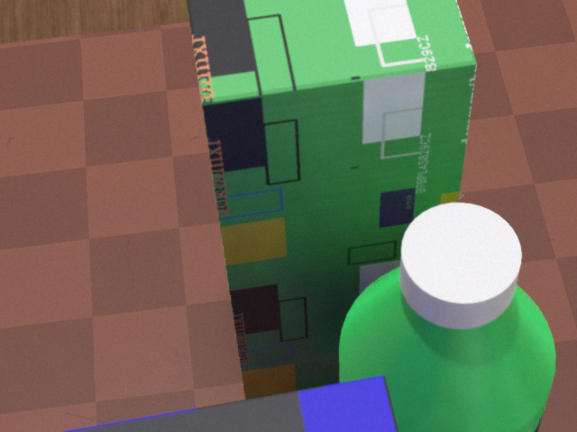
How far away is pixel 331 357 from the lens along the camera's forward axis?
0.45 m

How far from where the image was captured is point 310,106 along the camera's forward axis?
1.072 ft

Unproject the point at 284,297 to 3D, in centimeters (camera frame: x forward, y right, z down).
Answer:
(40.5, -0.1, 2.7)

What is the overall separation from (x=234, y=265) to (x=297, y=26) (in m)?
0.09

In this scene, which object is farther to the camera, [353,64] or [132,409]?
[132,409]

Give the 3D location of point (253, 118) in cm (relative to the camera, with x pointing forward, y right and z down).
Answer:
(32.7, -0.9, -2.6)

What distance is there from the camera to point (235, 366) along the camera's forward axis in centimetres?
49.0

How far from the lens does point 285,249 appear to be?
0.38 meters

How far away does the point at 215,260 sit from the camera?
1.701ft

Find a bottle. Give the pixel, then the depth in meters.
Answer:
(453, 328), 0.319 meters

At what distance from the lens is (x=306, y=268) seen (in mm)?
393

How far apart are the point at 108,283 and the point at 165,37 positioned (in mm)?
137

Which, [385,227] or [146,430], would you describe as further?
[385,227]

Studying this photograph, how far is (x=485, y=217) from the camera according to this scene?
31.8cm

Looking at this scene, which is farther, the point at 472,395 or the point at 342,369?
the point at 342,369

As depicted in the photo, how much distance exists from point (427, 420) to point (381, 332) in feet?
0.09

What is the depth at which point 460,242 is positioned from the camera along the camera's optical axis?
0.31 m

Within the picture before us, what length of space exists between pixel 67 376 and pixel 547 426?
0.614 ft
